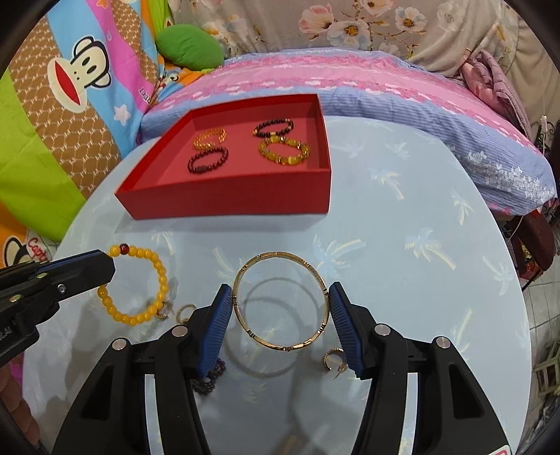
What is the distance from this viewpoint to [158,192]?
0.191 meters

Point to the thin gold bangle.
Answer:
(281, 303)

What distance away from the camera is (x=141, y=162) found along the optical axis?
9.29 inches

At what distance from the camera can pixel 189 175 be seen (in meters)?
0.274

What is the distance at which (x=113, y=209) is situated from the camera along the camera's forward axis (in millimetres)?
261

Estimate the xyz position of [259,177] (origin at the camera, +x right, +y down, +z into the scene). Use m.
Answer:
(-0.017, -0.047, 0.171)

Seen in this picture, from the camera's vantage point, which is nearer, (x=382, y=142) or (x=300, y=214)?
(x=300, y=214)

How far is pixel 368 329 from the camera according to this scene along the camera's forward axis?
0.256 feet

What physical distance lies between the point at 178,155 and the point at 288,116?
200mm

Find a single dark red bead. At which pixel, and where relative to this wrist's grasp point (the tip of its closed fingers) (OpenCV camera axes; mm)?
(123, 249), offset (-100, -28, -19)

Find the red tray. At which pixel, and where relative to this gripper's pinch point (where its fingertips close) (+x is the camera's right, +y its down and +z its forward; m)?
(231, 200), offset (-0.047, -0.069, 0.066)

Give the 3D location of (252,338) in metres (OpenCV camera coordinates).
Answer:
(-0.021, 0.073, 0.141)

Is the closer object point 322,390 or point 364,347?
point 364,347

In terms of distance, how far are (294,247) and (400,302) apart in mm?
99

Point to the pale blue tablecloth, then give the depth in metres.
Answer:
(403,252), 0.166 metres

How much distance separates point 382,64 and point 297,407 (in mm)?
1029

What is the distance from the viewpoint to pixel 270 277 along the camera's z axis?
0.169 meters

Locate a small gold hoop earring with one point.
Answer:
[331, 361]

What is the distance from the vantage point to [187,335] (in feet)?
0.236

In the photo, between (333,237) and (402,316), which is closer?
(402,316)

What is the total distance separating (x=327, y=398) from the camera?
0.109 m

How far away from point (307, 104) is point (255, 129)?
0.100 m
